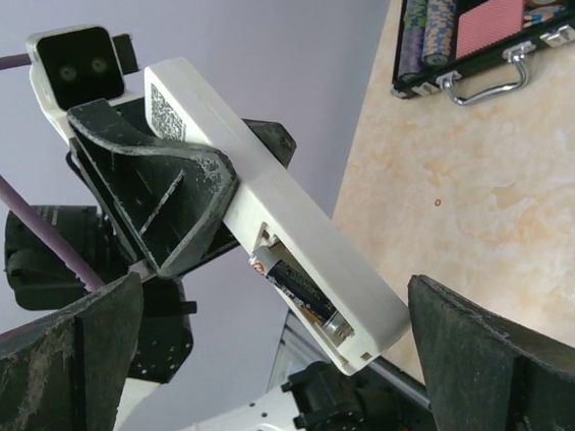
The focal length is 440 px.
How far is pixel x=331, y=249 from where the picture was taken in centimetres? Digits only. 15.2
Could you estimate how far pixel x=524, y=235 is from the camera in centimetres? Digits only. 46.2
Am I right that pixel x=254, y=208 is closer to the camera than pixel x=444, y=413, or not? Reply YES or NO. NO
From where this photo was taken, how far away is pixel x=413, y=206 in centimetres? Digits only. 61.2
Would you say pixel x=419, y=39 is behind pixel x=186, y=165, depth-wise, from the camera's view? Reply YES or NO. YES
